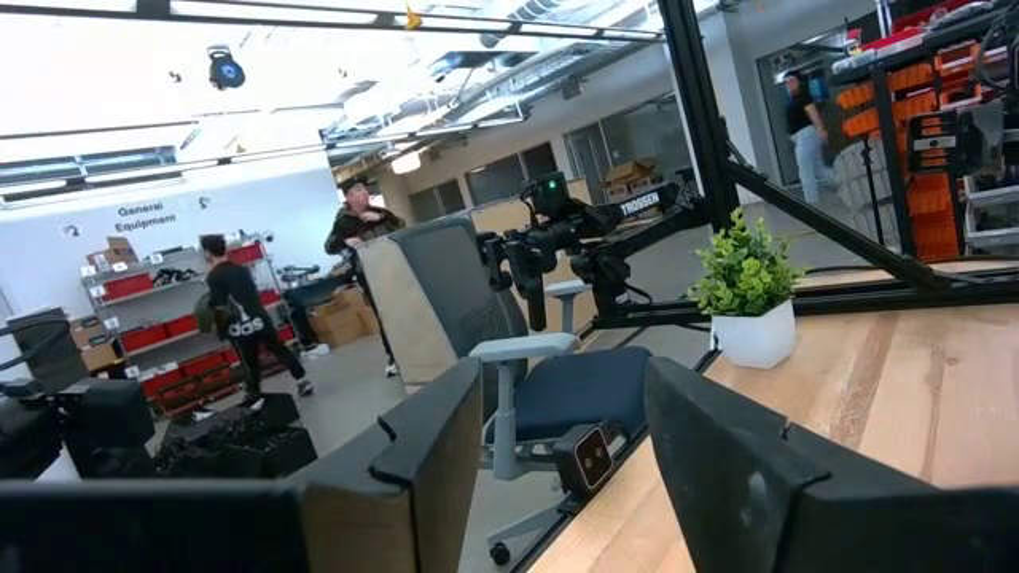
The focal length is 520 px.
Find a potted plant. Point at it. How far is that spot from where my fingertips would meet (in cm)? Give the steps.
Where the fingertips would meet: pixel (561, 378), depth ~ 10.9 cm
Potted plant: pixel (744, 288), depth ~ 56.9 cm
Forward = object depth - fingertip depth = 56.9 - 10.9 = 46.0 cm
Right of the fingertips ~ 24.8 cm
Down from the fingertips ~ -2.0 cm
Distance = sqrt(forward**2 + right**2 + down**2) = sqrt(46.0**2 + 24.8**2 + (-2.0)**2) = 52.3 cm
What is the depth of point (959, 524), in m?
0.039
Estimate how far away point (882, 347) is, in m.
0.555
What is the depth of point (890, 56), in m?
2.195
